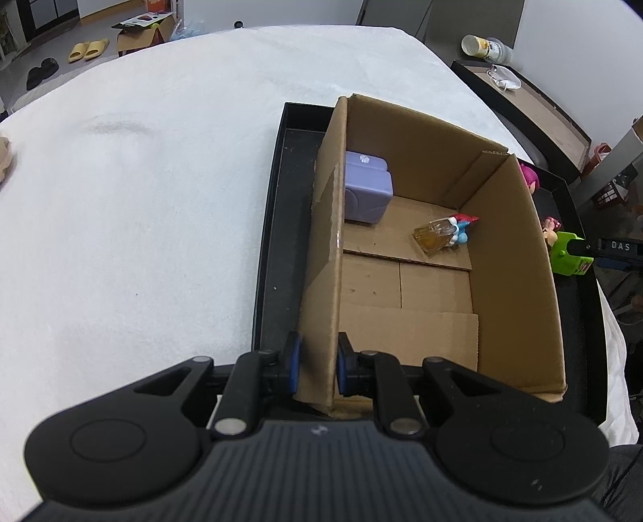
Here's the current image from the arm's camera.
As for point 257,127 and point 248,315, the farther away is point 257,127.
The distance of point 380,41 from point 248,315 is about 546 millimeters.
Point 271,378 is at a depth of 94 millimeters.
